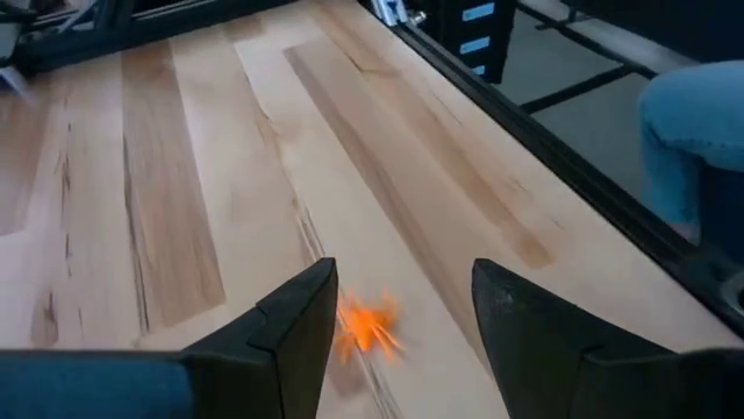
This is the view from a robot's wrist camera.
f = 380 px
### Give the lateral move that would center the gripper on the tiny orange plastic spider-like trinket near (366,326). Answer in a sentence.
The lateral move that lines the hand up with the tiny orange plastic spider-like trinket near (366,326) is 1.4 cm to the left.

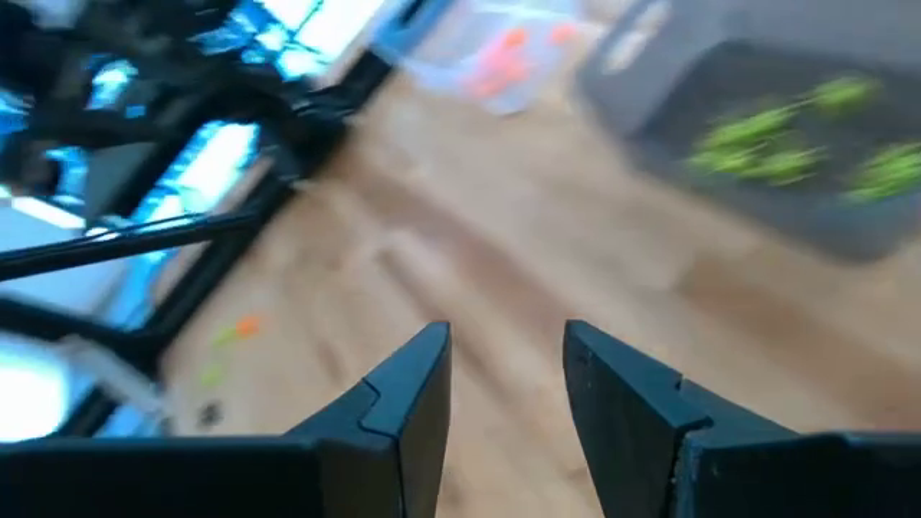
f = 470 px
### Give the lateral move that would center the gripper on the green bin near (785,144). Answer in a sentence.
The lateral move that lines the hand up with the green bin near (785,144) is 18.7 cm to the right.

